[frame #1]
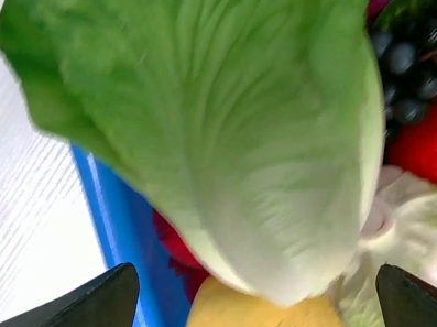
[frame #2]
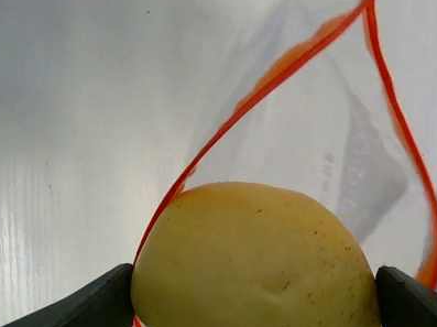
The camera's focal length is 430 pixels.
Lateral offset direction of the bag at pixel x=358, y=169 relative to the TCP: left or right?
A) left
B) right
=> B
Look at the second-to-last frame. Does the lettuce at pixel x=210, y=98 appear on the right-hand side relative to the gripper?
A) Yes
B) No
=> B
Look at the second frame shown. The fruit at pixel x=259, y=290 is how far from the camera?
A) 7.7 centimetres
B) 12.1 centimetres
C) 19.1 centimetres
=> B
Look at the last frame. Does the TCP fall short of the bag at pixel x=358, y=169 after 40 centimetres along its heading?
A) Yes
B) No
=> B
